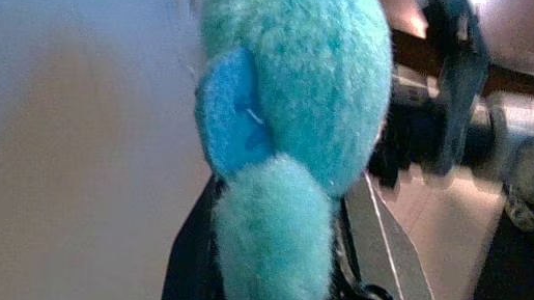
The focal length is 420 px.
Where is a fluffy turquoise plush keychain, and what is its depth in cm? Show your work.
Location: (293, 94)
Opposite edges: (197, 123), (376, 134)
Apparent span = √((376 − 197)² + (134 − 123)²) = 179 px
Real span ≈ 3.0 cm
Depth = focal length × real span ÷ apparent span = 420 × 3.0 ÷ 179 = 7.0 cm
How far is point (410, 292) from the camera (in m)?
0.07
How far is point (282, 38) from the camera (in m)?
0.07
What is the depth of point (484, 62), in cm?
25.2
